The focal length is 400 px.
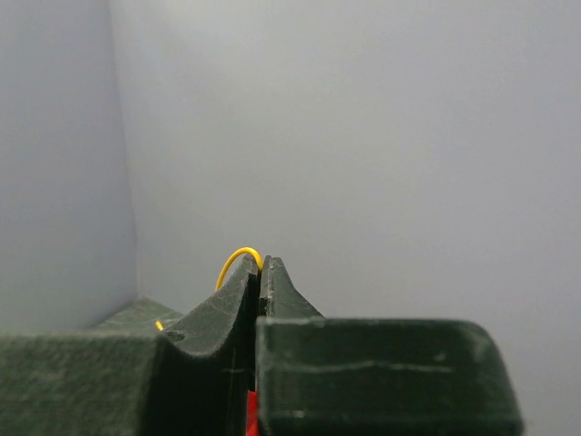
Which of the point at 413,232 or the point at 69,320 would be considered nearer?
the point at 413,232

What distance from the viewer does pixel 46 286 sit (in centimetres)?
86.8

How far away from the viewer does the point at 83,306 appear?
96.9cm

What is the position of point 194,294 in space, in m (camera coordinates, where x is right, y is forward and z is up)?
(-0.249, 1.014, -0.199)

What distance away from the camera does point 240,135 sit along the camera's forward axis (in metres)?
0.80

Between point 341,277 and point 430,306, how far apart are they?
170 millimetres

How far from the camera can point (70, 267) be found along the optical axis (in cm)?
91.2

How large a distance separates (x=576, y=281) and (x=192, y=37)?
79.0 cm

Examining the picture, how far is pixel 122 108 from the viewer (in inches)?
37.05

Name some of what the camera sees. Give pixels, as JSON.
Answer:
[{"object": "yellow cable", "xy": [236, 254]}]

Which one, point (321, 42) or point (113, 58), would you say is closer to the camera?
point (321, 42)

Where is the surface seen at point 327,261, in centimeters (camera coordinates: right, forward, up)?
(7.2, 78.6, -8.6)

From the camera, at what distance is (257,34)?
0.70 meters

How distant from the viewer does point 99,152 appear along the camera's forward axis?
911mm

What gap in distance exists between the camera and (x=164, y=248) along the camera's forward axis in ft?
3.35

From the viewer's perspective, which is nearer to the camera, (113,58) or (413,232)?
(413,232)

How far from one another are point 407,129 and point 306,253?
315 mm

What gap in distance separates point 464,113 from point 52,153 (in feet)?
2.60
